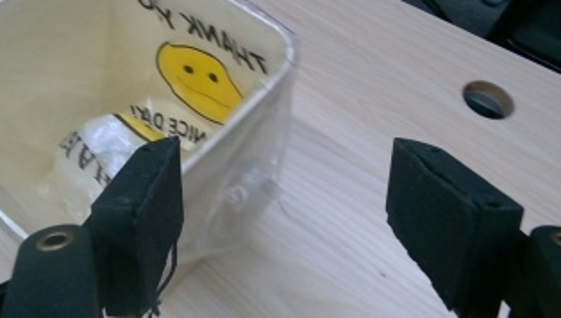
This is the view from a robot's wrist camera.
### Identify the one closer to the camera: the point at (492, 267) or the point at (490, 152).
The point at (492, 267).

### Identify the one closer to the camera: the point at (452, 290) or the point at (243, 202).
The point at (452, 290).

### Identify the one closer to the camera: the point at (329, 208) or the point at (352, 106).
The point at (329, 208).

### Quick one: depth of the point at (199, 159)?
160 mm.

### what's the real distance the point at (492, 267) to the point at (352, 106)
306 mm.

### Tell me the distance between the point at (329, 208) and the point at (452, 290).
236 mm.

